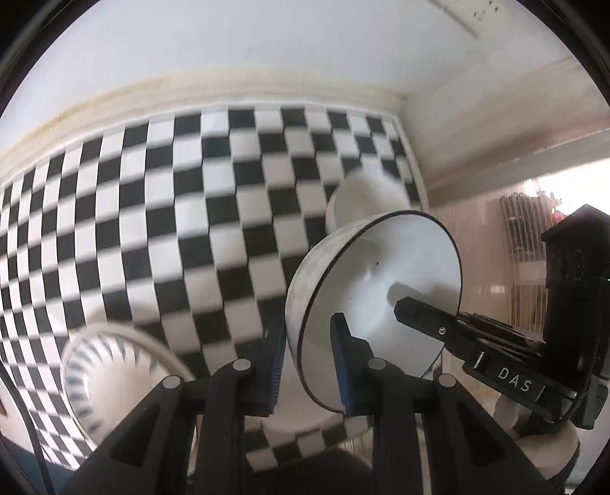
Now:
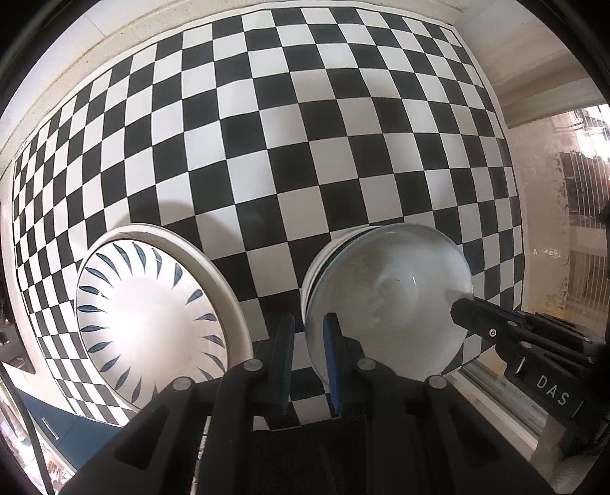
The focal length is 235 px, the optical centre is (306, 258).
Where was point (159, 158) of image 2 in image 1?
[127, 261]
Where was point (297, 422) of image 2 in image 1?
[255, 470]
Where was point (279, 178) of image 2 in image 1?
[226, 288]
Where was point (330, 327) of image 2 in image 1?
on the gripper
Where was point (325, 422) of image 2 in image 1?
[278, 470]
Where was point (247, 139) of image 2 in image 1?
[200, 254]
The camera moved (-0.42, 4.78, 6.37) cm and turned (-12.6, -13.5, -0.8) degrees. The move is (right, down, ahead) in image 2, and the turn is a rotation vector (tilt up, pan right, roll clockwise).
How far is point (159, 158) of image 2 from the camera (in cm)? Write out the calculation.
In image 1: (127, 261)
Lens distortion: too large to triangulate
Estimated depth: about 18.3 cm
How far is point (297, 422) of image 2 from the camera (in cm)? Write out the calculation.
In image 1: (255, 470)
Lens distortion: too large to triangulate
Estimated depth: about 23.3 cm
